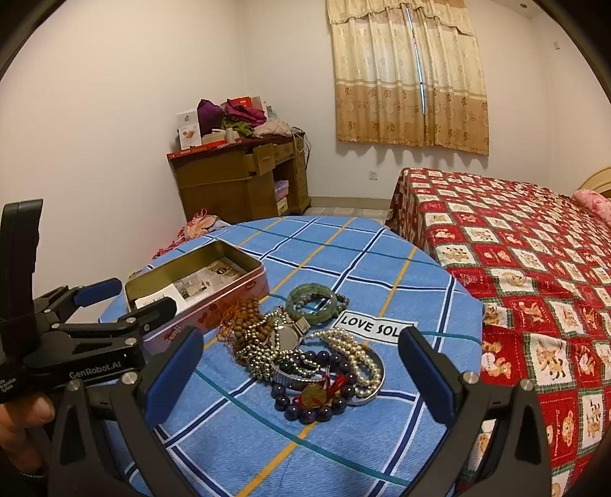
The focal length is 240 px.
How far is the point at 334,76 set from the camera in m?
1.64

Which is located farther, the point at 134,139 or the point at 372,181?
the point at 372,181

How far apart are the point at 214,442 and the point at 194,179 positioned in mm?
1480

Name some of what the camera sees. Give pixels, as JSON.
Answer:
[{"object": "wooden bead string", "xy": [248, 321]}]

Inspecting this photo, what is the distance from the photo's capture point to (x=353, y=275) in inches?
13.51

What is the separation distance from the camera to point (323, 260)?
1.289 feet

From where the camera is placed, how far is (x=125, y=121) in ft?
2.84

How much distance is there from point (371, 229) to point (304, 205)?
185.2cm

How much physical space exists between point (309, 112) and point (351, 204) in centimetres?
101.7

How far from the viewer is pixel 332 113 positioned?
1868 millimetres

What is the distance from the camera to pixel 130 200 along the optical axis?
3.428 ft

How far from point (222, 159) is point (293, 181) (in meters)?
0.88

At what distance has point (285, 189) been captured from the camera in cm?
183.7

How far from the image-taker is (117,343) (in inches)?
3.70

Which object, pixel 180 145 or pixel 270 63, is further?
pixel 270 63

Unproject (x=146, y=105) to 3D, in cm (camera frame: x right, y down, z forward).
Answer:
(-91.9, -94.4, 96.2)

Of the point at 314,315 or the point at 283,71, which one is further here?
the point at 283,71

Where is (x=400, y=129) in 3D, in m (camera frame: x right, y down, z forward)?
(0.900, -1.152, 1.688)
